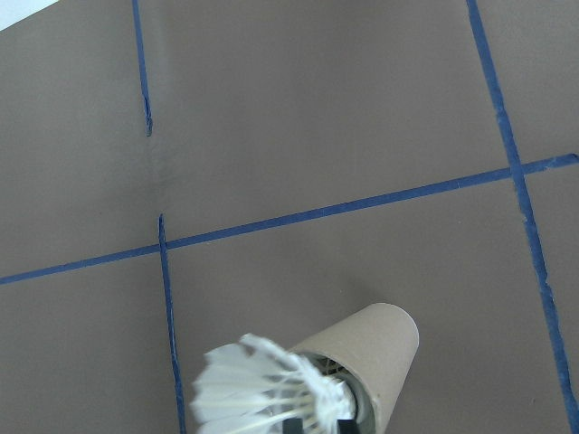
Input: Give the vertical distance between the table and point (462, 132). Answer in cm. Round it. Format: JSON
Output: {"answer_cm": 0}
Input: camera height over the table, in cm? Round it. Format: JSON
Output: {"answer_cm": 43}
